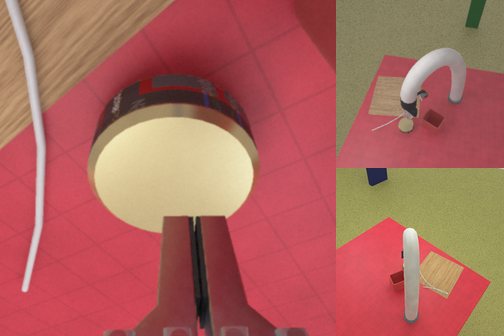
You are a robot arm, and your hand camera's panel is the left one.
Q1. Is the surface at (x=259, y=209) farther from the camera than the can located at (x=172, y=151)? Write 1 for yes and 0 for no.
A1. 1

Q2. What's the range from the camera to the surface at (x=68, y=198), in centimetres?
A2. Close to 24.1 centimetres.

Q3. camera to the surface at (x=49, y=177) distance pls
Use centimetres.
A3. 22.8 centimetres.

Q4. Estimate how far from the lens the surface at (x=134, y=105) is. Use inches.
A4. 6.5 inches from the camera.

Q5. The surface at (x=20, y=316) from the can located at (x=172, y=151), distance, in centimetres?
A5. Somewhere around 26.0 centimetres.

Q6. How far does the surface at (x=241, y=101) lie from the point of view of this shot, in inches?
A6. Roughly 7.6 inches from the viewpoint.

